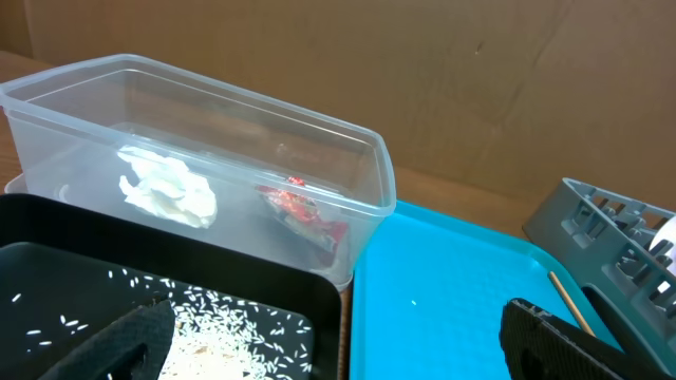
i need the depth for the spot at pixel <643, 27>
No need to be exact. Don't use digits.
five hundred twenty-two millimetres
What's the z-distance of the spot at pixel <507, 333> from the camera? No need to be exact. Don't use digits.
ninety-three millimetres
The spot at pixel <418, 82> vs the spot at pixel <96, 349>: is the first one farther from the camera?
yes
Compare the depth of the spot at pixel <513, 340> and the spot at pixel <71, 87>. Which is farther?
the spot at pixel <71, 87>
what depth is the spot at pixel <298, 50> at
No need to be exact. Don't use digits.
five hundred forty millimetres
